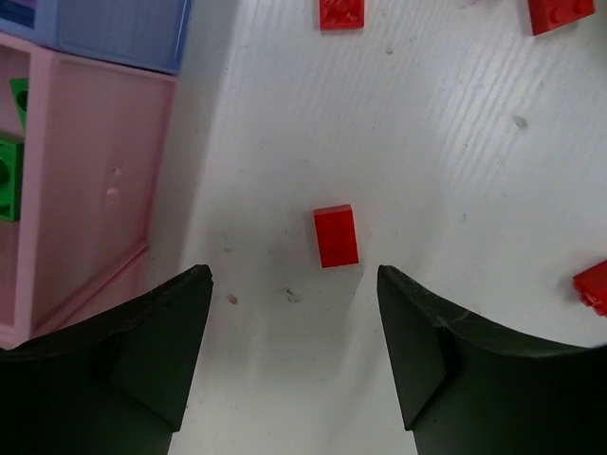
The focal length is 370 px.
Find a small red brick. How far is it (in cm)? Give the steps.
Pixel: (337, 234)
Opposite edges: (332, 206), (340, 265)
Span in the image = √((340 - 332)² + (265 - 206)²) = 60 px
Physical span ≈ 2.5 cm
Distance from the camera = focal length · physical span / span in the image = 370 · 2.5 / 60 = 15.4 cm
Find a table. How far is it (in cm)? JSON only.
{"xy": [455, 143], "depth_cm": 14.9}
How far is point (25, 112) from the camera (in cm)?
12.6
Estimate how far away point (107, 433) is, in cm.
7.5
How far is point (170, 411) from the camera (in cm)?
10.6
